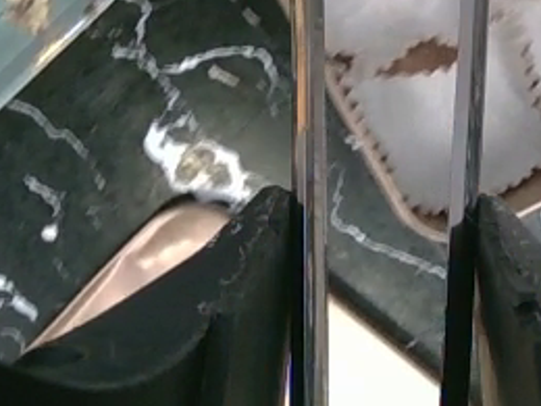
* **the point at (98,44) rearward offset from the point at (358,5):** 47 mm
